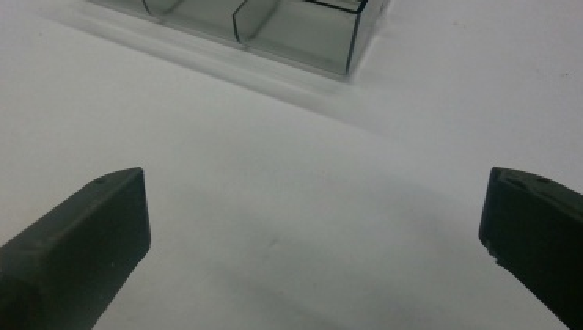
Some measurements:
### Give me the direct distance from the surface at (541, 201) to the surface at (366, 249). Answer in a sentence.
It's about 0.068 metres.

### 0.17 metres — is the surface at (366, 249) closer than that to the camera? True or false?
true

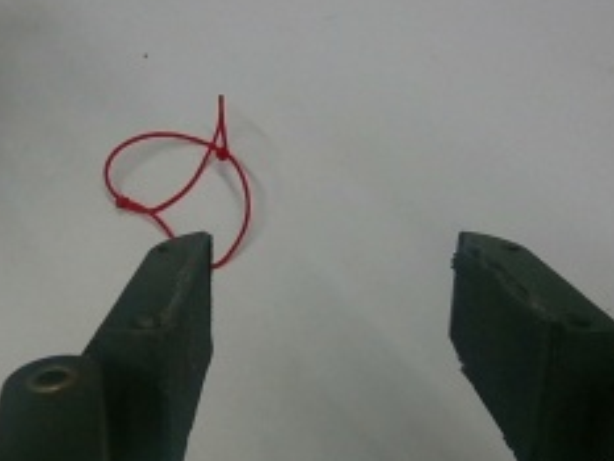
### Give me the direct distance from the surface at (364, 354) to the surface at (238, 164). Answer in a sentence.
It's about 0.081 metres.

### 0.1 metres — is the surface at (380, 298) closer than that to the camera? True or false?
false

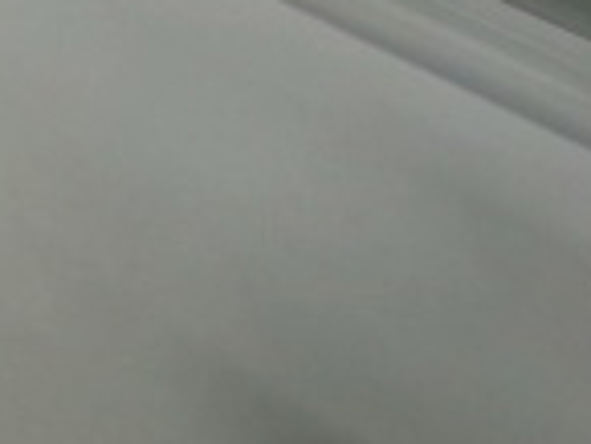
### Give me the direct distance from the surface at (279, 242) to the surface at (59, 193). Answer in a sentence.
It's about 0.045 metres.

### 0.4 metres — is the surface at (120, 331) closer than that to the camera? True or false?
true

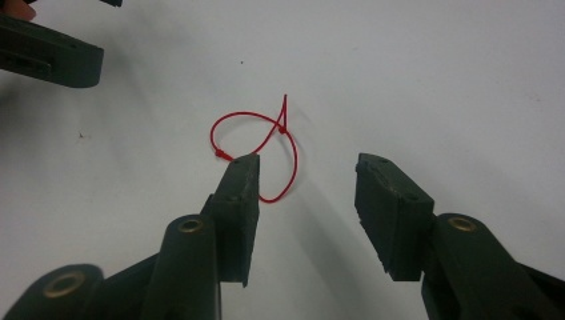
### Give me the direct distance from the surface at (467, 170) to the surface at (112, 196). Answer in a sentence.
It's about 0.191 metres.

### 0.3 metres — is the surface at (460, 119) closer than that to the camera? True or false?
true

